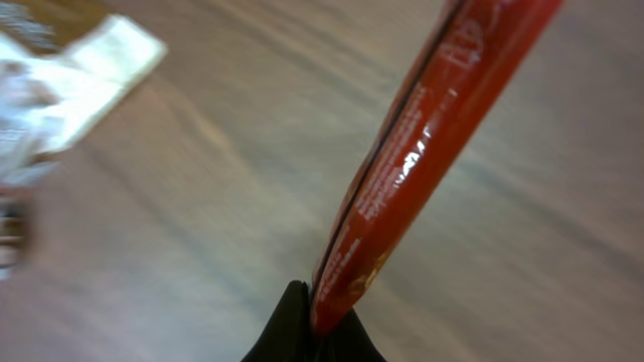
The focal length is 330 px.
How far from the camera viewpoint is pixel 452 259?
0.22m

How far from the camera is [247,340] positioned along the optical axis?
23.5 cm

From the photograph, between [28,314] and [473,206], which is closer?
[473,206]

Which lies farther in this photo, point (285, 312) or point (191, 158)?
point (191, 158)

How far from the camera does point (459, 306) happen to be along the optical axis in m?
0.22

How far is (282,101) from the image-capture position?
0.753ft

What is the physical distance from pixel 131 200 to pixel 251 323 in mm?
127

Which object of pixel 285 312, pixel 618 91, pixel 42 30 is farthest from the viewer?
pixel 42 30

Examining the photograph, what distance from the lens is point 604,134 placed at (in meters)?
0.21

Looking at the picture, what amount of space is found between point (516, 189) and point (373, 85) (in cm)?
11.7

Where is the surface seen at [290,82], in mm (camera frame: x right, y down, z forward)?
(-20, -68, 229)

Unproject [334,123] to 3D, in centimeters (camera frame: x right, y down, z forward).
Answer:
(1.0, -3.9, 22.6)

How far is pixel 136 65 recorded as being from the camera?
0.24 meters

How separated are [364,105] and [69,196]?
233mm

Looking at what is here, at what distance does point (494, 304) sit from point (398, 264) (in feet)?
0.22

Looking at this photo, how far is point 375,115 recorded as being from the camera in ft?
0.73

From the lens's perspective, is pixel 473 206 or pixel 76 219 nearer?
pixel 473 206

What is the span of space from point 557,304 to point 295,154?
200 millimetres

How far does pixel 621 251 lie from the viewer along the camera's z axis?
20.7 centimetres

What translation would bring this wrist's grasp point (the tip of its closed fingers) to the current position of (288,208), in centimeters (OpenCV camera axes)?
(-2.2, -1.4, 13.5)

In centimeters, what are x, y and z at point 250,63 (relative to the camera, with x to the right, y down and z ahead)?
(-4.9, -8.2, 23.2)

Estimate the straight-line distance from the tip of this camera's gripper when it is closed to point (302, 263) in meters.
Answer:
0.14

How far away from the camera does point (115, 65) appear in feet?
0.76

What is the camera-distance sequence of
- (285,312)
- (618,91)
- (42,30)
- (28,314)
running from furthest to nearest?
(28,314)
(42,30)
(618,91)
(285,312)

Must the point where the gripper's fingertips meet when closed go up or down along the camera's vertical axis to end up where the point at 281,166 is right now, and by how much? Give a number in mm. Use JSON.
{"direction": "up", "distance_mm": 44}

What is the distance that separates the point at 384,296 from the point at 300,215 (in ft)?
0.26

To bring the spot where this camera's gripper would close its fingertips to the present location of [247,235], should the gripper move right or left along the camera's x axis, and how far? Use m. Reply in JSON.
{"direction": "left", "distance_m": 0.052}
